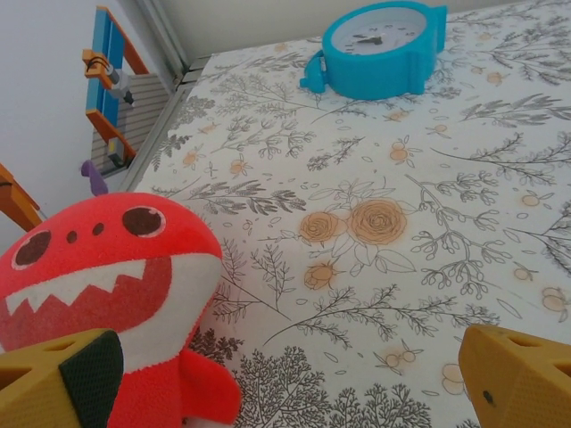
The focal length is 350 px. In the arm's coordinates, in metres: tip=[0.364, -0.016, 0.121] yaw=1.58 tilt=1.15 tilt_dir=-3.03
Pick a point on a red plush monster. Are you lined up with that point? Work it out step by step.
Red plush monster: at (107, 294)
Where the gripper would land if it went straight down: (344, 421)
Gap right in the picture ≈ -0.096 m
Gap up in the picture ≈ 0.044 m
Picture right, in the arm's axes = (cos(yaw), sin(yaw)) = (cos(1.58), sin(1.58)) = (-0.009, 1.000)
Picture up, in the arm's axes = (-sin(yaw), cos(yaw)) = (-1.000, -0.009)
Move = gap right · picture right + gap up · picture up = -0.096 · (-0.009, 1.000) + 0.044 · (-1.000, -0.009) = (-0.043, -0.096) m
Target = tip + move = (0.364, -0.016) + (-0.043, -0.096) = (0.321, -0.112) m
Distance to move = √((-0.043)² + (-0.096)²) = 0.105 m
Lined up (within 0.02 m)? 0.105 ≥ 0.02, so no
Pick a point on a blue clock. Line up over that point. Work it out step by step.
Blue clock: at (384, 40)
Where the gripper would land if it went straight down: (344, 421)
Gap right in the picture ≈ 0.079 m
Gap up in the picture ≈ 0.304 m
Picture right, in the arm's axes = (cos(yaw), sin(yaw)) = (cos(1.58), sin(1.58)) = (-0.009, 1.000)
Picture up, in the arm's axes = (-sin(yaw), cos(yaw)) = (-1.000, -0.009)
Move = gap right · picture right + gap up · picture up = 0.079 · (-0.009, 1.000) + 0.304 · (-1.000, -0.009) = (-0.305, 0.076) m
Target = tip + move = (0.364, -0.016) + (-0.305, 0.076) = (0.059, 0.060) m
Distance to move = √((-0.305)² + 0.076²) = 0.314 m
Lined up before moving (within 0.02 m)? 0.314 ≥ 0.02, so no
